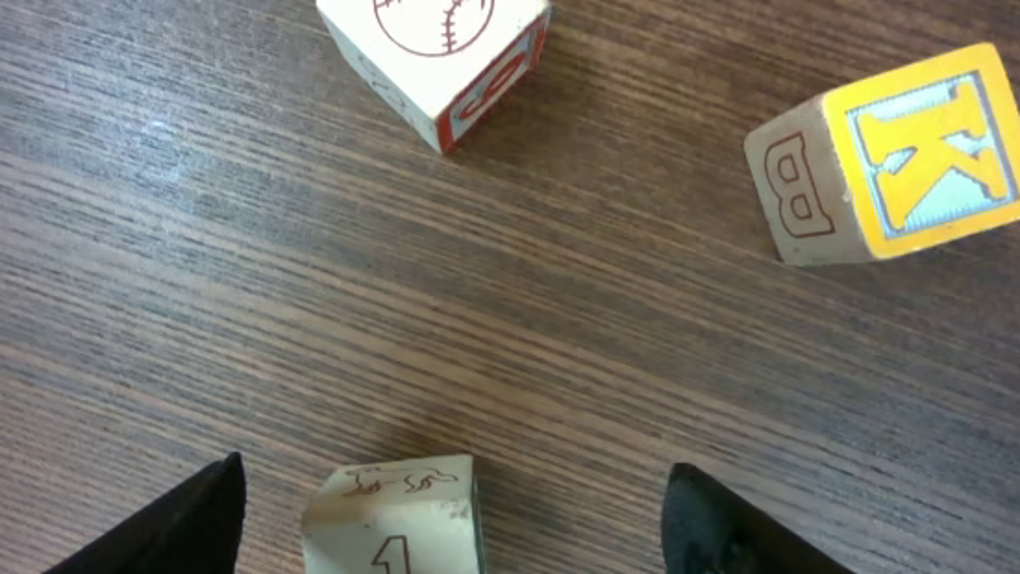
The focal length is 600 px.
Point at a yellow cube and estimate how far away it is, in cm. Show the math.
Pixel: (893, 165)
Endpoints: (866, 81), (919, 248)
Size in pixels = √((919 - 866)² + (248 - 81)²) = 175 px
Real size ≈ 3.0 cm
Distance = focal length · real size / size in pixels = 600 · 3.0 / 175 = 10.3 cm
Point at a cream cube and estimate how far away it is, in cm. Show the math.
Pixel: (391, 517)
Endpoints: (305, 546), (480, 530)
Size in pixels = √((480 - 305)² + (546 - 530)²) = 176 px
Real size ≈ 3.0 cm
Distance = focal length · real size / size in pixels = 600 · 3.0 / 176 = 10.2 cm
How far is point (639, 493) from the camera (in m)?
0.131
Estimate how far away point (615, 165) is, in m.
0.133
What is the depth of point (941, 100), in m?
0.100
